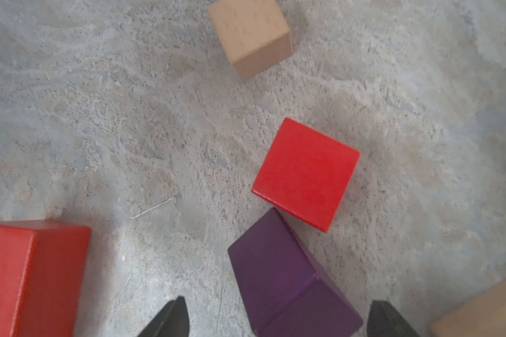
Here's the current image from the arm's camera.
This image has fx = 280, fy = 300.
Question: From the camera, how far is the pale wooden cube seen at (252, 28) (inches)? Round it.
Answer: 5 inches

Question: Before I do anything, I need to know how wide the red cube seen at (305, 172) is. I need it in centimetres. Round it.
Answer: 3 centimetres

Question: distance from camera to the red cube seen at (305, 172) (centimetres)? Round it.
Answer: 10 centimetres

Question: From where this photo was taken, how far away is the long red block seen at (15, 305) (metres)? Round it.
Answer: 0.11 metres

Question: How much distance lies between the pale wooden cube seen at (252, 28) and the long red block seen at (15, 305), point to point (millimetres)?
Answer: 139 millimetres

